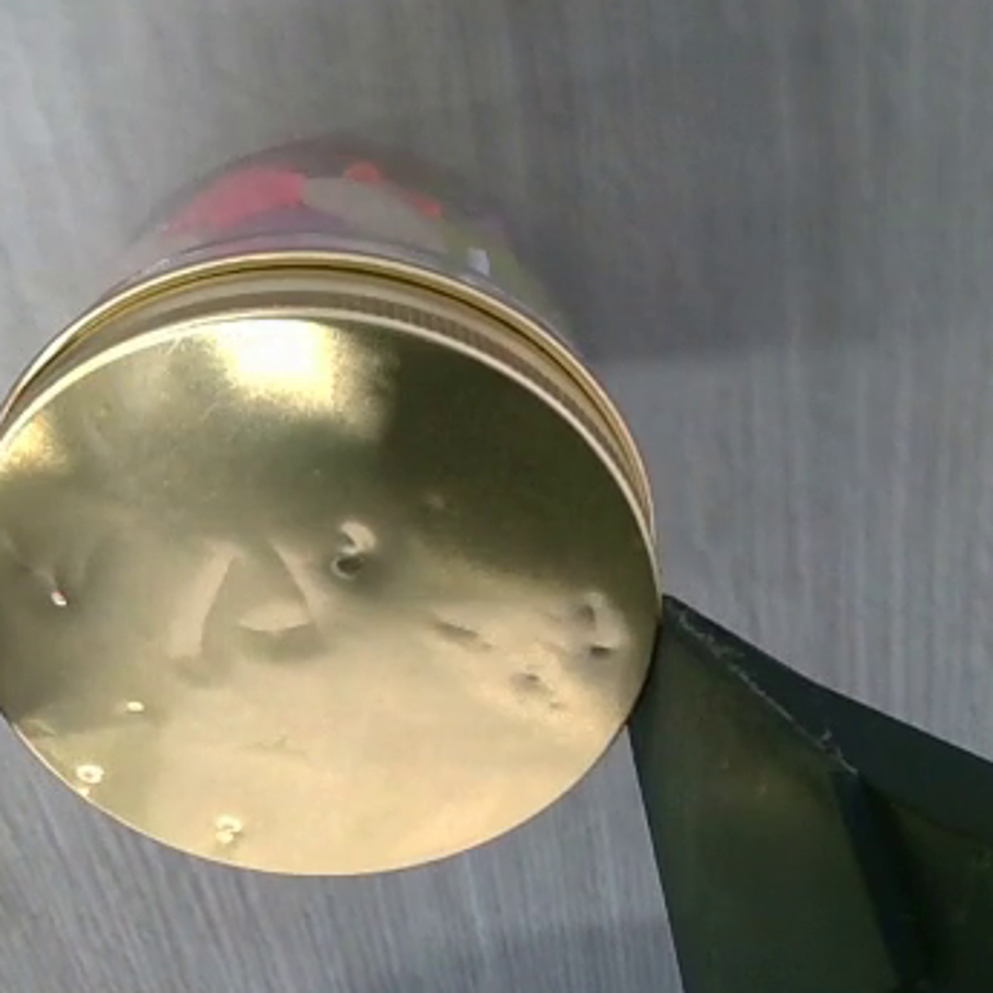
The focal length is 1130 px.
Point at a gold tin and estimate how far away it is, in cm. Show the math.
Pixel: (309, 559)
Edges: (12, 722), (583, 364)
Apparent size = sqrt((583 - 12)^2 + (722 - 364)^2) = 674 px
Physical size: about 8.0 cm
Depth = focal length * physical size / apparent size = 1130 * 8.0 / 674 = 13.4 cm
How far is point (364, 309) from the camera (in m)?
0.111
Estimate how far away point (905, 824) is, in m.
0.076
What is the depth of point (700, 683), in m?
0.119
